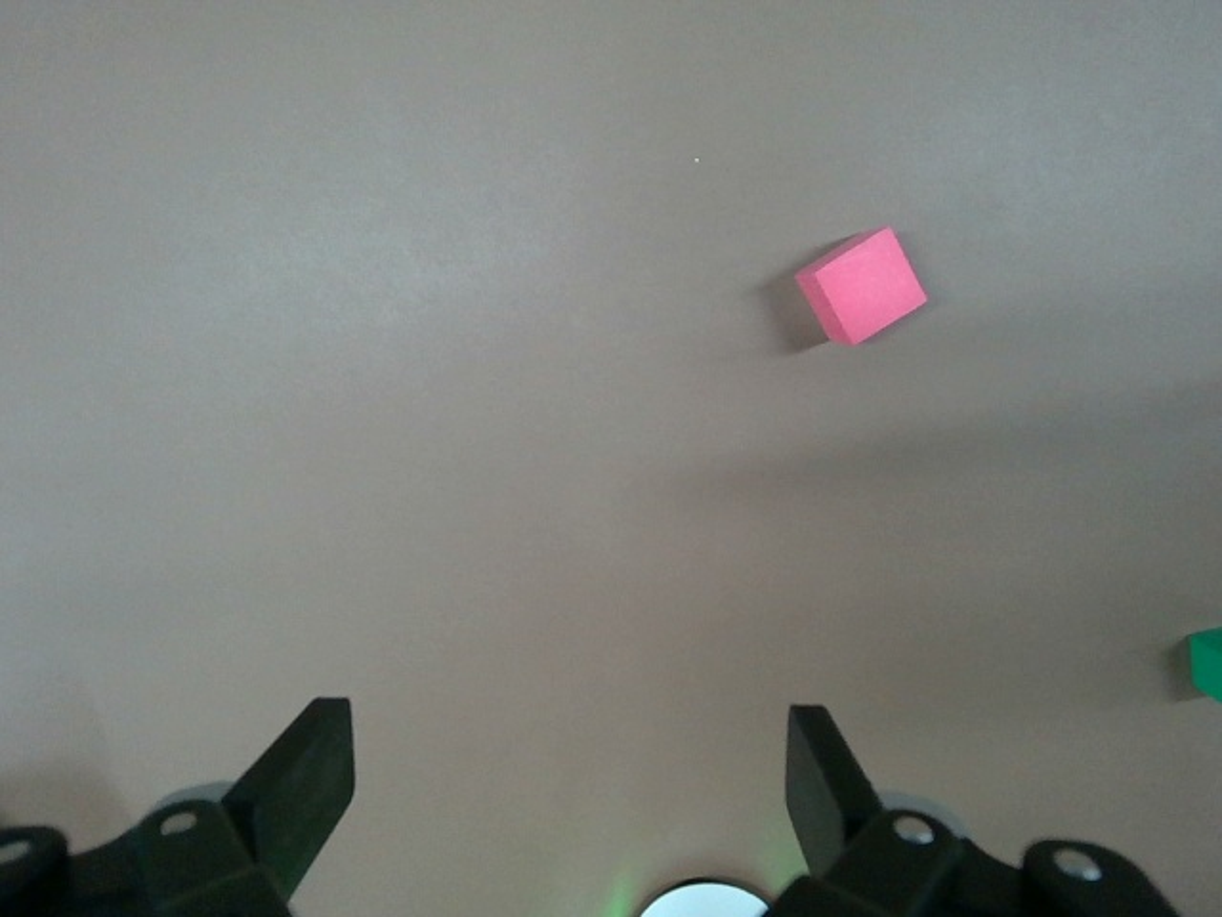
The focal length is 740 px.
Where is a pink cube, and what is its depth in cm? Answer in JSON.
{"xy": [863, 287], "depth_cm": 50.9}
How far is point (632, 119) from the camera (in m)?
0.542
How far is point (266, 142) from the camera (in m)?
0.550
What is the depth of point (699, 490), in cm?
60.6
